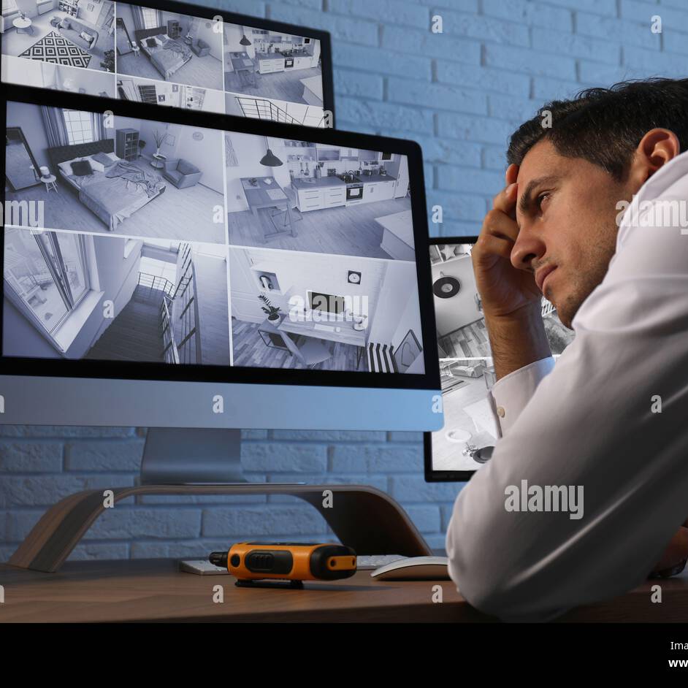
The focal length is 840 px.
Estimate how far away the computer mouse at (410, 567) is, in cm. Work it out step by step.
Opposite edges: (371, 573), (448, 572)
Actual span ≈ 7.8 cm
Span in the image = √((448 - 371)² + (573 - 572)²) = 77 px
Depth = focal length × actual span / span in the image = 840 × 7.8 / 77 = 85.1 cm
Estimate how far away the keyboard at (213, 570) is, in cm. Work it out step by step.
Opposite edges: (179, 566), (401, 560)
Actual span ≈ 26.4 cm
Span in the image = √((401 - 179)² + (566 - 560)²) = 222 px
Depth = focal length × actual span / span in the image = 840 × 26.4 / 222 = 99.9 cm
